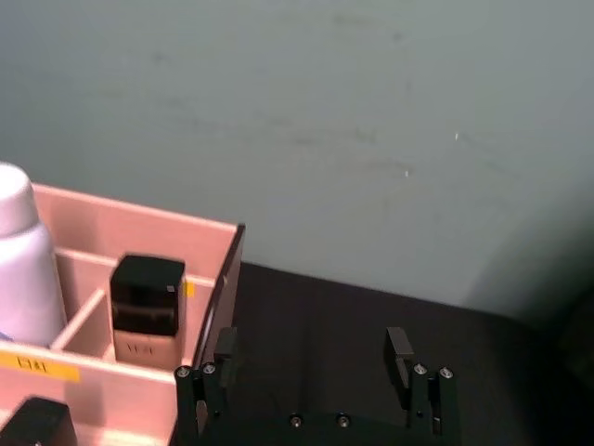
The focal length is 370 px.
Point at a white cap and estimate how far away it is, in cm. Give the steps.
Location: (19, 216)
Edges: (19, 168), (19, 232)
Apparent span = 232 - 168 = 64 px
Actual span ≈ 3.4 cm
Depth = focal length · actual span / apparent span = 370 · 3.4 / 64 = 19.7 cm
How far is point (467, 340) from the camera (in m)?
0.422
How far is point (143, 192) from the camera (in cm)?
44.5
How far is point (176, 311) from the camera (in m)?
0.213
